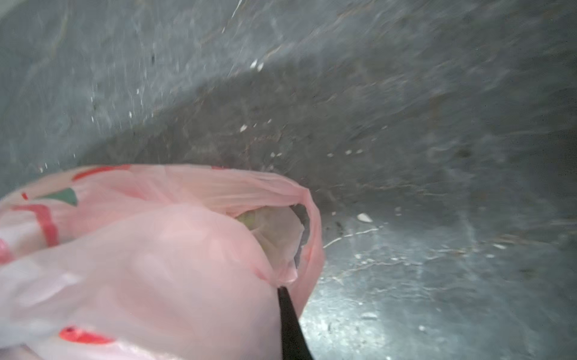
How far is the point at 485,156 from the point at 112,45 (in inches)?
15.14

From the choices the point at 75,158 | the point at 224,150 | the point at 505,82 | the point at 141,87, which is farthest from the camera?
the point at 75,158

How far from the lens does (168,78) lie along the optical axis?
0.218 m

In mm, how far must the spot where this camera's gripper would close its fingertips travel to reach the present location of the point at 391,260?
95

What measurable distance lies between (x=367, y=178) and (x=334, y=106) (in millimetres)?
58

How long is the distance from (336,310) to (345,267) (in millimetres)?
32

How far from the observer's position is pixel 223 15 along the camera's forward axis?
19.4cm

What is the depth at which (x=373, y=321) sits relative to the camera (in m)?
0.145

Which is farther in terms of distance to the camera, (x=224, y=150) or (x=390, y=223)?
(x=224, y=150)

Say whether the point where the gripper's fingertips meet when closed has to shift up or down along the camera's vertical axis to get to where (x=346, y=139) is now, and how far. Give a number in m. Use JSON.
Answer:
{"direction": "up", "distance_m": 0.079}

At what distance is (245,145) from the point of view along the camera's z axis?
18.4 cm

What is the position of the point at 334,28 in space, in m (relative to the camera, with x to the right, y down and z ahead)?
(0.046, -0.111, 0.157)

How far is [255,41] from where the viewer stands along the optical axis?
0.181m

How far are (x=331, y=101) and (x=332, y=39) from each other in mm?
46

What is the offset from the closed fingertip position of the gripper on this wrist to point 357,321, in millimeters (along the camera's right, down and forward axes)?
(61, 47, 55)

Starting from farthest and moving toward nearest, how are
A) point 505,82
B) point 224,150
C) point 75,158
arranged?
1. point 75,158
2. point 224,150
3. point 505,82

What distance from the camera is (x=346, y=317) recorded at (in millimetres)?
152

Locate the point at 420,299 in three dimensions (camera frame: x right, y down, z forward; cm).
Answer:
(9.8, 7.5, 13.5)

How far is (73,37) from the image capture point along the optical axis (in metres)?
0.282

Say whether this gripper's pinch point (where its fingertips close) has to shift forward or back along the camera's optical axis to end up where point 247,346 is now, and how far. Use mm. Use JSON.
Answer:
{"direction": "back", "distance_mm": 31}

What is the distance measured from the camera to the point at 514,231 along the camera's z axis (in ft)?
0.392

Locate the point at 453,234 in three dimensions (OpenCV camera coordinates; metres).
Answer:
(0.114, 0.033, 0.130)

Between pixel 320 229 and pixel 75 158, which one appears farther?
pixel 75 158

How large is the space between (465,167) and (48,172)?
1.608 feet

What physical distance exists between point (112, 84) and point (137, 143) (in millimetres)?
85

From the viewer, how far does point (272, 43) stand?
17.6 centimetres
